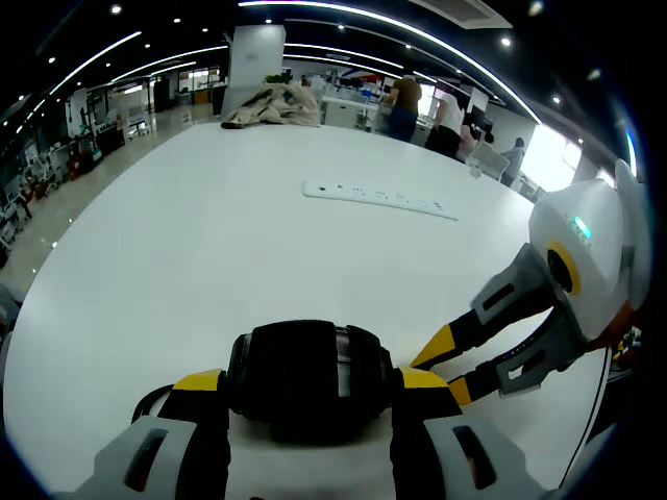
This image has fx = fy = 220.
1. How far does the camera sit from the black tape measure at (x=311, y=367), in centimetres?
Roughly 7.4cm.
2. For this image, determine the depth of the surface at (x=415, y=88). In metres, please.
Roughly 1.835m.
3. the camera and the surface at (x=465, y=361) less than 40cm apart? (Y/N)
Y.
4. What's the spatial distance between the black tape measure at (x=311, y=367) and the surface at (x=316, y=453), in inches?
Roughly 3.8in.
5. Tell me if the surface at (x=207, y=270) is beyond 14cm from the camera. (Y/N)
Y.
